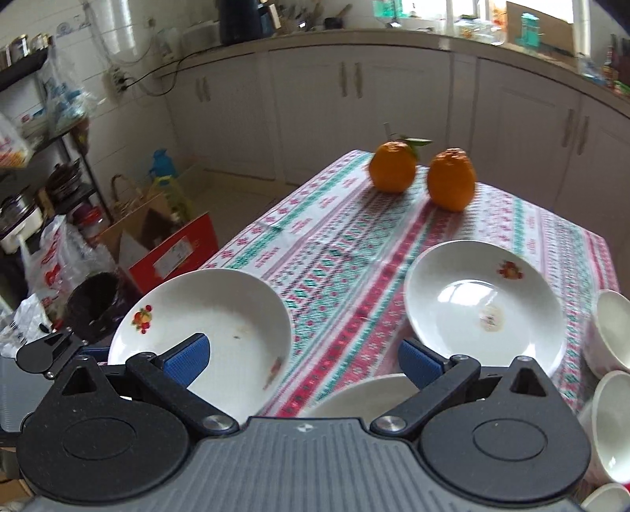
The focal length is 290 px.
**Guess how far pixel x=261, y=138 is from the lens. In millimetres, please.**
1336 mm

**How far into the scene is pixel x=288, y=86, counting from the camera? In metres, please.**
1.065 m

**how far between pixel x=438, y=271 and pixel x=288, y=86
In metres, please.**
1.115 m

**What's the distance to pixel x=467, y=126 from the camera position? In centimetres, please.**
80.6 cm

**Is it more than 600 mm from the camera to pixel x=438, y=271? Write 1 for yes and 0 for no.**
0

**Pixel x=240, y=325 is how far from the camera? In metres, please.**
0.280 m

